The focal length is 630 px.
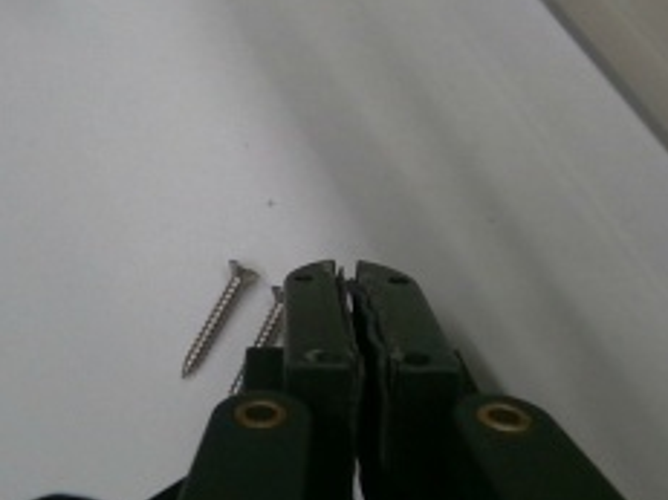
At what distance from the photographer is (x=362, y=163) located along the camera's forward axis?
0.450 feet

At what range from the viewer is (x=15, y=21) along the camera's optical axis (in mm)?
152

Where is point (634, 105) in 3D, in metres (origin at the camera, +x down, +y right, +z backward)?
(-0.031, 0.065, -0.143)

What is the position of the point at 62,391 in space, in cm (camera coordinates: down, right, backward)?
(2.8, -5.3, -11.8)

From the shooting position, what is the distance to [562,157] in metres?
0.138

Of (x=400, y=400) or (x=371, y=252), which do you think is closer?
(x=400, y=400)

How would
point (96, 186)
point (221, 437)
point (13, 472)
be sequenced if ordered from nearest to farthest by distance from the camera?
point (221, 437) → point (13, 472) → point (96, 186)

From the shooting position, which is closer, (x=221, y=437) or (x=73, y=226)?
(x=221, y=437)

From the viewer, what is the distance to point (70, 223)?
13.1 cm

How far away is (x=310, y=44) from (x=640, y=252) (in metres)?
0.084

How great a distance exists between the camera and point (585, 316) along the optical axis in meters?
0.125

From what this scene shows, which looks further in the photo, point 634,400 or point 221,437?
point 634,400

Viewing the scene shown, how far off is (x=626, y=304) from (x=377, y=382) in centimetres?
7.2

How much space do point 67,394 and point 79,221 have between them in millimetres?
37

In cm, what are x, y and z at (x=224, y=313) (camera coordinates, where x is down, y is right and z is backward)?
(1.3, -2.2, -12.4)

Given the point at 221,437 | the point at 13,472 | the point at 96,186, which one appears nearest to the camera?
the point at 221,437

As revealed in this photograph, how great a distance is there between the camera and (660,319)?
125mm

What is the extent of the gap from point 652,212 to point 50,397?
12.6 centimetres

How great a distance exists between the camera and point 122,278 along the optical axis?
0.127 meters

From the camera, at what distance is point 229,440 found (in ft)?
0.202

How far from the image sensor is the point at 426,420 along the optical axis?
0.070 metres

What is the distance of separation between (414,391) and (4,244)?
101 millimetres

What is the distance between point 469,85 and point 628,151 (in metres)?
0.036
